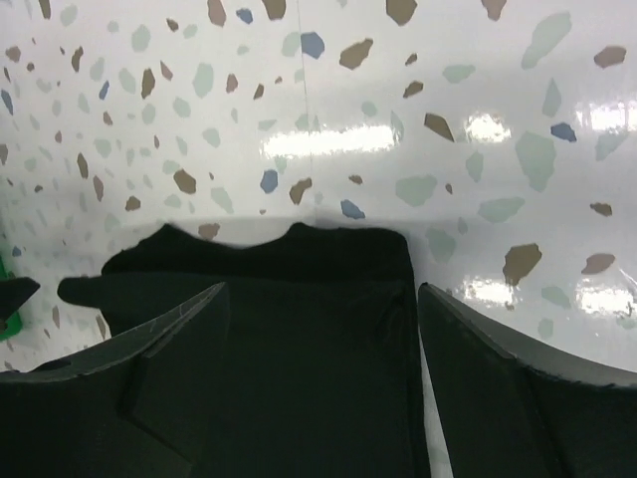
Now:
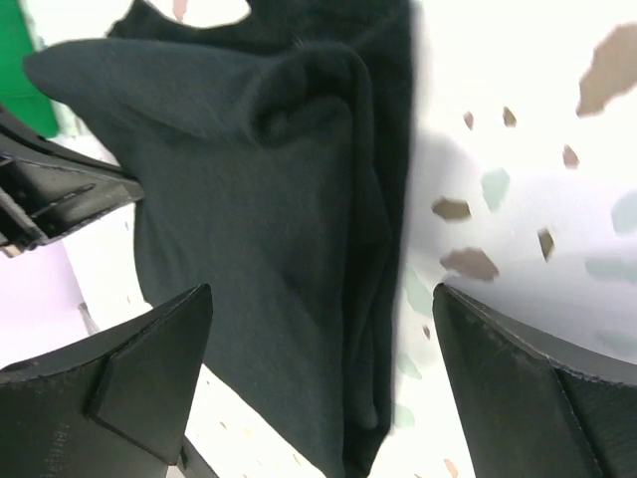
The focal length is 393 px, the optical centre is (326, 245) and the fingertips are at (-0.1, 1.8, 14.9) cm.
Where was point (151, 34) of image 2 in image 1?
[183, 248]
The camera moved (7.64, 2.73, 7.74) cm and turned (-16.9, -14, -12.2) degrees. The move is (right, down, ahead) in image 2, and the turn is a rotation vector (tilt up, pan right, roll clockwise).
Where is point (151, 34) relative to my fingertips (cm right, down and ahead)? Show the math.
Match in image 1: (183, 248)
Lens distortion: small
Corrected for the turn = (183, 248) rotated by (16.9, 14, 12.2) degrees = (295, 112)
Shift in x = 295 - 151 = 144 px
Pixels from centre = 295 - 326 = -31 px
Depth = (focal length * move right - pixels from centre * move ahead) / shift = (393 * 7.64 - (-31) * 7.74) / 144 = (3002.52 - (-239.94)) / 144 = 3242.46 / 144 = 22.5 cm
Right of the camera: about -10.2 cm
Down from the camera: about -12.3 cm
From the fingertips = (right, down, depth) - fingertips = (-10.2, -12.3, 22.5) - (-0.1, 1.8, 14.9) = (-10.1, -14.1, 7.6) cm
Would closing now pinch that exact spot? no
